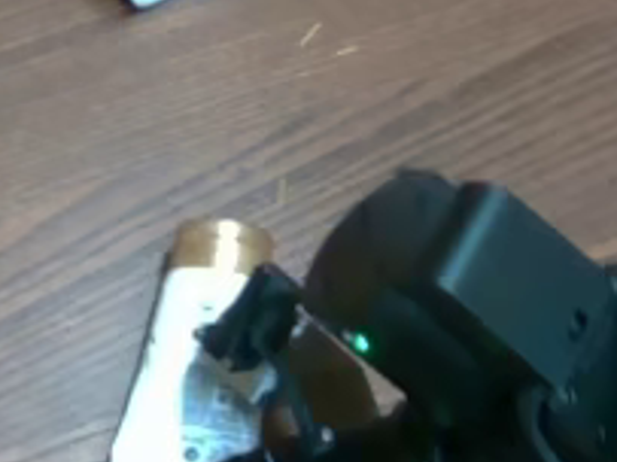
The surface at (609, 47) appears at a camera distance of 61 cm.
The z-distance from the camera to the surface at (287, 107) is 56 cm.
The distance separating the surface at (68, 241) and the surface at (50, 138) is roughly 6 cm.
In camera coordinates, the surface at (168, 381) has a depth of 46 cm.
